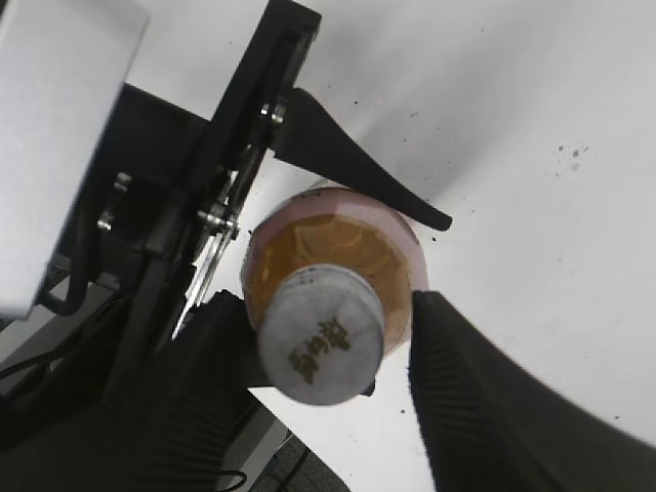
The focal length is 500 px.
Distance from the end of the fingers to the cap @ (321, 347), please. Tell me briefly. The gap between the jaw tips and the cap @ (321, 347) is about 0.5 inches.
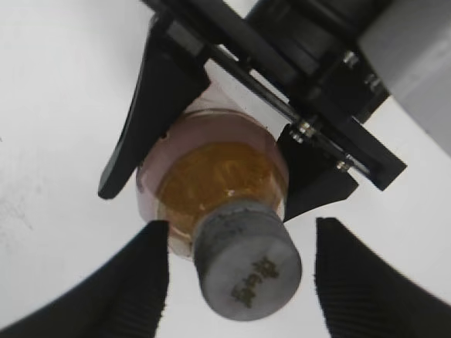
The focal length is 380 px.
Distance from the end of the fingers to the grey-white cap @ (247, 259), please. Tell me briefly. The gap between the jaw tips and the grey-white cap @ (247, 259) is about 0.9 inches.
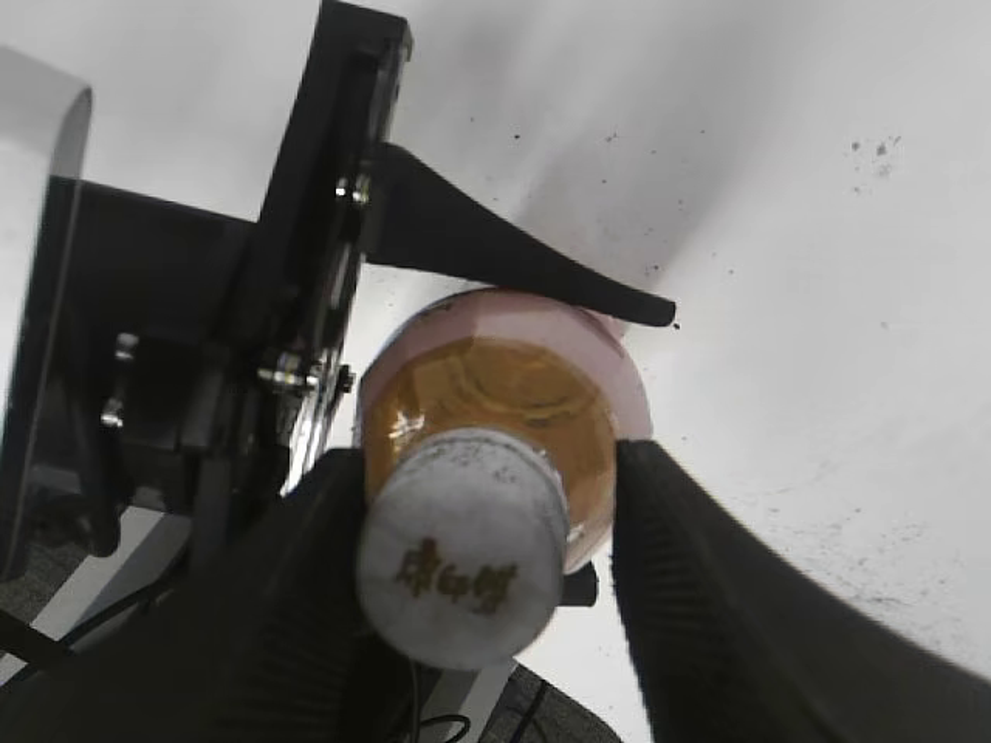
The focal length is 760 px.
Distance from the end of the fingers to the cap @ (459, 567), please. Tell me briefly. The gap between the jaw tips and the cap @ (459, 567) is about 0.9 inches.
